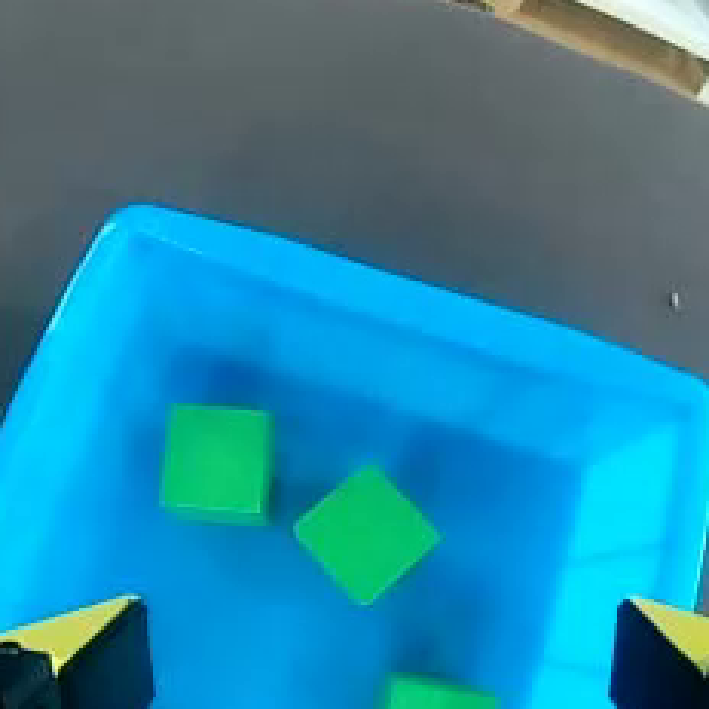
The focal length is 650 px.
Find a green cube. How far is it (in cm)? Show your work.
Position in the image: (368, 533)
Edge pixels: (332, 494), (402, 575)
Size in the image = √((402 - 332)² + (575 - 494)²) = 107 px
Physical size ≈ 2.8 cm
Depth = focal length × physical size / size in the image = 650 × 2.8 / 107 = 17.0 cm
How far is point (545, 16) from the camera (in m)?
1.304
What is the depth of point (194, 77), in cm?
26.0
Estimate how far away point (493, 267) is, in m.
0.242
